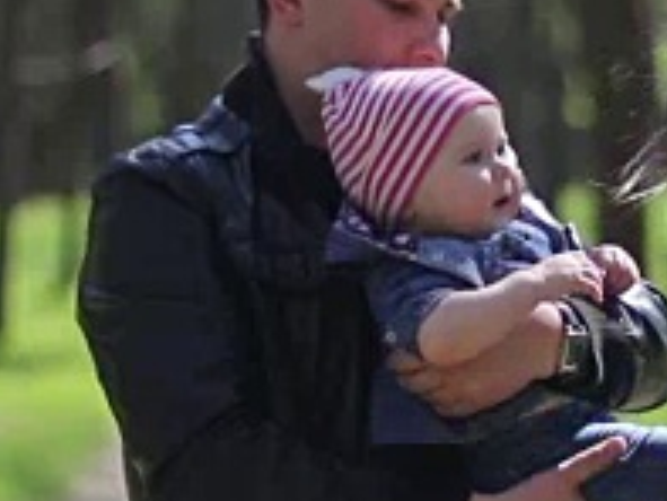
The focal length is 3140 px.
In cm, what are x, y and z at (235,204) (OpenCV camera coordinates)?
(-11, -5, 353)

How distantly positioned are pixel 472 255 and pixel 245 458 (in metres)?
0.35

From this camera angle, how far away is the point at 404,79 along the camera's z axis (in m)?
3.43

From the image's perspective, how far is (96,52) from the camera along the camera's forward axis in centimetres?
3303

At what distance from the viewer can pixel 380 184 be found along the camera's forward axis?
3450 mm

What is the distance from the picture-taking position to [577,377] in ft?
11.8

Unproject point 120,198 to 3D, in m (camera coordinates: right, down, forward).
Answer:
(-0.24, -0.06, 3.54)

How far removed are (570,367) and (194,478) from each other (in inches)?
17.7

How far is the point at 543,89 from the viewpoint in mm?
52068

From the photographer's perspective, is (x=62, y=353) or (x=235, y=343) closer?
(x=235, y=343)

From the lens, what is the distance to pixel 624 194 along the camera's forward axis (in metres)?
4.07

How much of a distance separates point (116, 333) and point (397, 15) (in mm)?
493

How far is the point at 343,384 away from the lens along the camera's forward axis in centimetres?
354

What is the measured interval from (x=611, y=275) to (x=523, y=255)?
0.34ft

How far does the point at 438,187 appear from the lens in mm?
3447

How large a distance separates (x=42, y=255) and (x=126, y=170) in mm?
41741

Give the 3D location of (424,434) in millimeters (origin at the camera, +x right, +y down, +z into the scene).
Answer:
(102, 206, 3509)

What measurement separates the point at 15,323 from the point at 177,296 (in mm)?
29571

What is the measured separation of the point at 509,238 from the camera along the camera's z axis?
3618 millimetres
